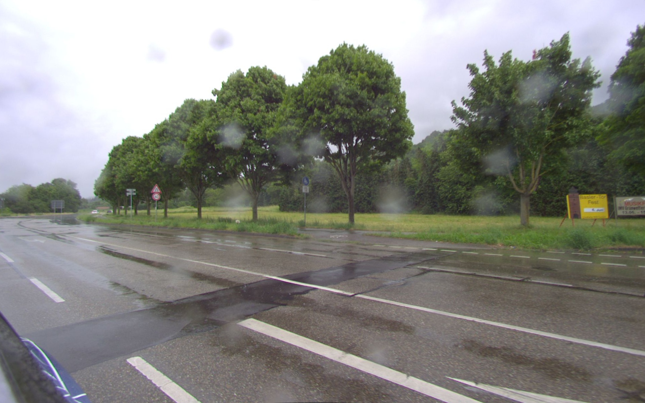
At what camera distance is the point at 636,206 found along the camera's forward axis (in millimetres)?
18012

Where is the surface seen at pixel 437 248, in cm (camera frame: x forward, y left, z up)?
(1286, -462, -179)

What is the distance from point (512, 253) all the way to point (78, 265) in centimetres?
1390

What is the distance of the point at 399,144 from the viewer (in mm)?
18983

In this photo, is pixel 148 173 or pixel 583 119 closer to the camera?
pixel 583 119

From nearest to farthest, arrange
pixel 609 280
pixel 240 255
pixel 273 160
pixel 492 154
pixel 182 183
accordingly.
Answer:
pixel 240 255 → pixel 609 280 → pixel 492 154 → pixel 273 160 → pixel 182 183

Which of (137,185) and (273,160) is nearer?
(273,160)

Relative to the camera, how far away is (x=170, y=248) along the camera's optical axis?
1247 centimetres

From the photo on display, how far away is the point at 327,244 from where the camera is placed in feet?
46.8

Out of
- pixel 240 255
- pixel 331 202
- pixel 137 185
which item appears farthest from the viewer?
pixel 331 202

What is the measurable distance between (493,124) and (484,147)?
169 centimetres

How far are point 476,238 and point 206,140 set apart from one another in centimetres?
1930

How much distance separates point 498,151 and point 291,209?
176 feet

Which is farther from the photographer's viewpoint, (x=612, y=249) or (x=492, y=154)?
(x=492, y=154)

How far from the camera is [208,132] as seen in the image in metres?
24.1

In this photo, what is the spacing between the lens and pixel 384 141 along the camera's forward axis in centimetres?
1873

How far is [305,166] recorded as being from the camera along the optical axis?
29.2 m

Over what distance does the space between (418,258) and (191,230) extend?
14.7 meters

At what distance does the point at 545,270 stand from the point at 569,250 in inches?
40.8

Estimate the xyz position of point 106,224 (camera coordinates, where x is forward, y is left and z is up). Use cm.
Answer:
(3537, 2229, -246)

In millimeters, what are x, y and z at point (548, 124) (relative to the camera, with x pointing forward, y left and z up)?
(15574, -10751, 3416)

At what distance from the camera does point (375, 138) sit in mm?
20920

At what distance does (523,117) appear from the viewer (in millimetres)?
15291
